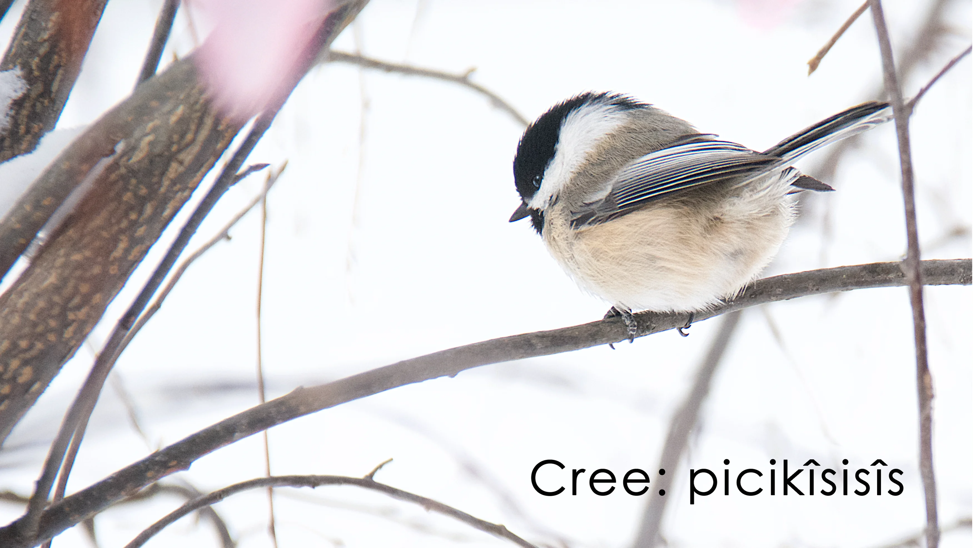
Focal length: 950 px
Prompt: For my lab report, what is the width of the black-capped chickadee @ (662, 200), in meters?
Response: 0.063 m.

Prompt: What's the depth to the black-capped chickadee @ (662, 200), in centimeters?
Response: 29.6 cm.

